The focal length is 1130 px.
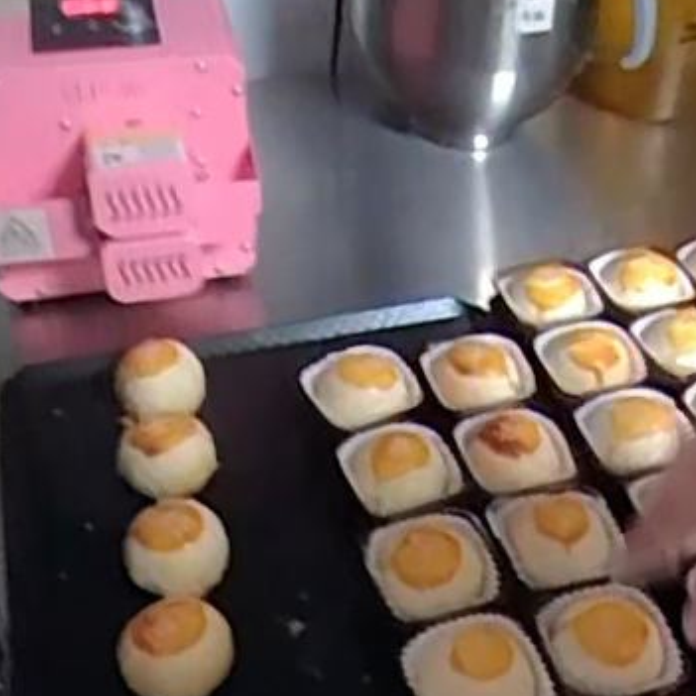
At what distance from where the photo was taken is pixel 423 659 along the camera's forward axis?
587 millimetres

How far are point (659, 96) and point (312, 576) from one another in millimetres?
680

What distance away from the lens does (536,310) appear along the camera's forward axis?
0.826m

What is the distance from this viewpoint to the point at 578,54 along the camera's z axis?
100.6 centimetres

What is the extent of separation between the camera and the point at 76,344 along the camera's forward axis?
0.908 metres

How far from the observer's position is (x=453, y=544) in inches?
25.13

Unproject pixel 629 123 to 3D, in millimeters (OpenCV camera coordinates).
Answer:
(285, -227, 1128)

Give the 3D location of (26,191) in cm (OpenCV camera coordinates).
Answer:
(-23.2, -11.3, 84.0)

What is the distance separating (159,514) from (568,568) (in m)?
0.236

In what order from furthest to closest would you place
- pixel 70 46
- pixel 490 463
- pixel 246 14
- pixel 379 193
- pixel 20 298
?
pixel 379 193 > pixel 246 14 > pixel 20 298 > pixel 70 46 > pixel 490 463

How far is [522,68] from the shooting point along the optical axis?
0.971 metres

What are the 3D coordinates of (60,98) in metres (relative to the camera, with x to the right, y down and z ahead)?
(-0.197, -0.172, 0.798)

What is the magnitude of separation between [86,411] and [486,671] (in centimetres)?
37.1

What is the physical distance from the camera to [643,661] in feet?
1.927

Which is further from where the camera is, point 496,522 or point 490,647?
point 496,522

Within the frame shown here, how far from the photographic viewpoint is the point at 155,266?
0.805m

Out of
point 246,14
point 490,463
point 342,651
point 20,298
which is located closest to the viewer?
point 342,651

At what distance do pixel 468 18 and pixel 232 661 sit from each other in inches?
23.31

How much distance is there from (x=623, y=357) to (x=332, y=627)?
282 millimetres

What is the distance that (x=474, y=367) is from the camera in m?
0.757

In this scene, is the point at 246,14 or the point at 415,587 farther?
the point at 246,14

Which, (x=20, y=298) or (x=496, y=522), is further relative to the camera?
(x=20, y=298)

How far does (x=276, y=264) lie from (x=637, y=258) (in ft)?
1.348
